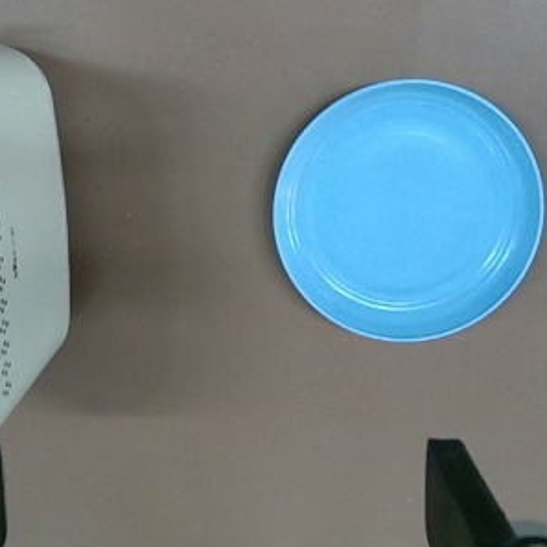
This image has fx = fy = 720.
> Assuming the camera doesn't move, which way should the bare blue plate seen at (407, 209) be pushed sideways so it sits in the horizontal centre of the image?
left
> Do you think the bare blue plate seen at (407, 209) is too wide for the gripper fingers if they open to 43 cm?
No.
